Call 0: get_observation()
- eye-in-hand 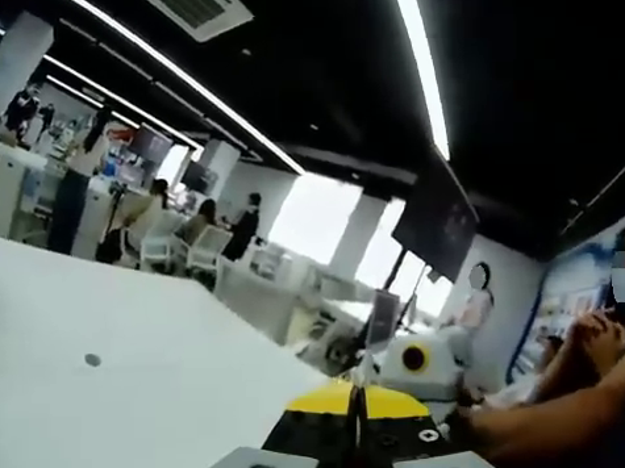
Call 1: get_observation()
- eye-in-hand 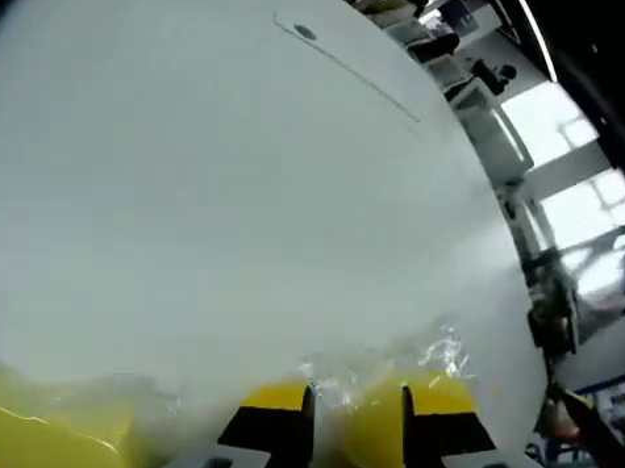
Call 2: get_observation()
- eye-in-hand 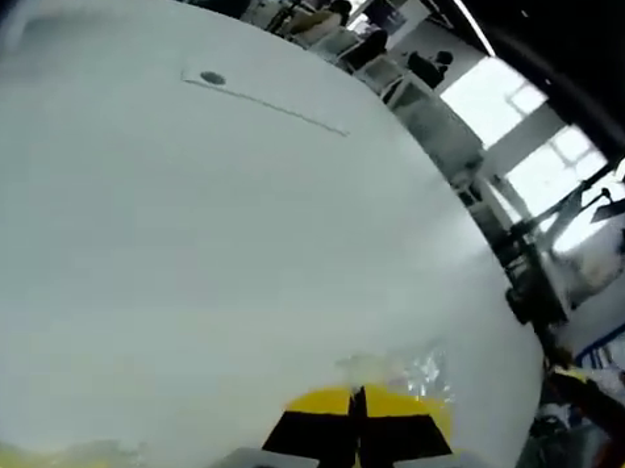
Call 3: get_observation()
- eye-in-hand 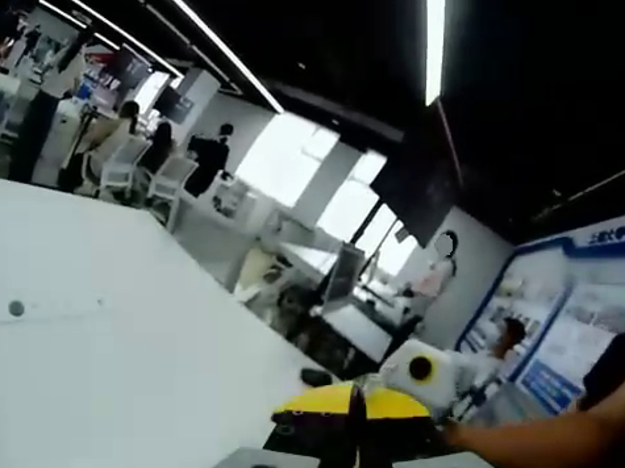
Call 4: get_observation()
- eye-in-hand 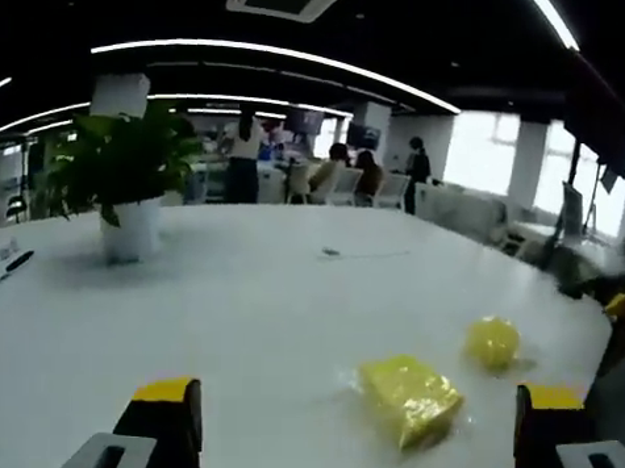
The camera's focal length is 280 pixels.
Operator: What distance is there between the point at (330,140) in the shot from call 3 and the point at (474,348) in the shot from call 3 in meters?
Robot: 4.32 m.
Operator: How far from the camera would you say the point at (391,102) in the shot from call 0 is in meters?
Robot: 2.73 m.
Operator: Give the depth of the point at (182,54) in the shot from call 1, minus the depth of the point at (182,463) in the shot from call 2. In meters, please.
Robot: 0.07 m.
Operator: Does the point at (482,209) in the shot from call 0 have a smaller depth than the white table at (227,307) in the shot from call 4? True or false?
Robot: False.
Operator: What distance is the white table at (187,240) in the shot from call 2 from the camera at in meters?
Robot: 0.17 m.
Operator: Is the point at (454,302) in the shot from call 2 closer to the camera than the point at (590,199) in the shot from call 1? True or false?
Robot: True.
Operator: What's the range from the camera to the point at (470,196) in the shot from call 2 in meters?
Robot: 1.95 m.
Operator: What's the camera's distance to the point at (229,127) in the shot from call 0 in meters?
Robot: 5.48 m.
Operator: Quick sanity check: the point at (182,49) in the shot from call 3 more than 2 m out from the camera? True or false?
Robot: True.
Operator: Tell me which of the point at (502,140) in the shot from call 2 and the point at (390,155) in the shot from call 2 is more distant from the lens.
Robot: The point at (502,140) in the shot from call 2.
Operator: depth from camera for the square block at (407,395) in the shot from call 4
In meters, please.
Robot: 0.21 m.
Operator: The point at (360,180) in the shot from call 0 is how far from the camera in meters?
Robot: 5.38 m.
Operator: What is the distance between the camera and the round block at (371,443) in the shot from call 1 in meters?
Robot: 0.11 m.
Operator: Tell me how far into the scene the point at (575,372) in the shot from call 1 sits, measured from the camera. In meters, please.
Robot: 2.22 m.
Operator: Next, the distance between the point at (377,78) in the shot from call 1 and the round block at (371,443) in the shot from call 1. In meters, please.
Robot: 0.47 m.
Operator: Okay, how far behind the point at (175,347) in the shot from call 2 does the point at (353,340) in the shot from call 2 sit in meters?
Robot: 0.07 m.
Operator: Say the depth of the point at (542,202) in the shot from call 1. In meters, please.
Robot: 3.32 m.
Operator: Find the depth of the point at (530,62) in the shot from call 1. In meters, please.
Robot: 3.44 m.
